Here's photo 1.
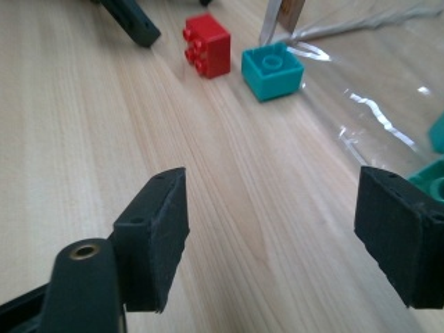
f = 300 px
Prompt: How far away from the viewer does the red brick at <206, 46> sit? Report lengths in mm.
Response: It's roughly 201mm from the lens.

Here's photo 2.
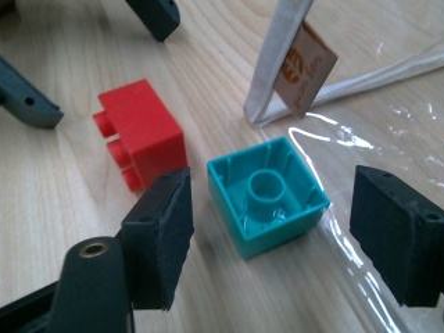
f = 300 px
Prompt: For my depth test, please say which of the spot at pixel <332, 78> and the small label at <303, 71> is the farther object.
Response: The spot at pixel <332, 78> lies farther out.

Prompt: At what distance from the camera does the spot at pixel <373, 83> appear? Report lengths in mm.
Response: Roughly 157mm.

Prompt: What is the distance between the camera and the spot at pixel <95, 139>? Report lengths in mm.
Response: Somewhere near 141mm.

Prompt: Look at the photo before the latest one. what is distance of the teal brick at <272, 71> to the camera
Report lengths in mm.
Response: Estimated at 199mm.

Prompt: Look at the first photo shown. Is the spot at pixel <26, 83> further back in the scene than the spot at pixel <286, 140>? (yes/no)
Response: yes

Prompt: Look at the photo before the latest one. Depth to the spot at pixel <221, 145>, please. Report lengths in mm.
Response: The camera is 187mm from the spot at pixel <221, 145>.

